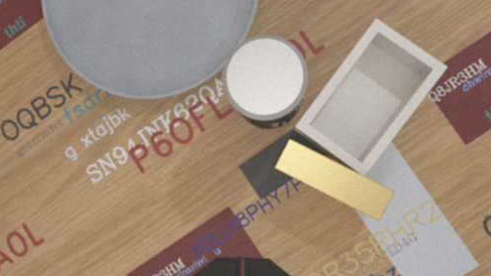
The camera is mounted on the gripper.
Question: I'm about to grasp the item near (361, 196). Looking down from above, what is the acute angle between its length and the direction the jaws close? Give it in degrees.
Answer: 26

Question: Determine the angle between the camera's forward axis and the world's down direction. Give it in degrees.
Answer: 5

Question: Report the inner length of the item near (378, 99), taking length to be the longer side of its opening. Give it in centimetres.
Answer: 10.4

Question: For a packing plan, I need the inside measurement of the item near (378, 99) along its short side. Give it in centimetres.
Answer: 5.9

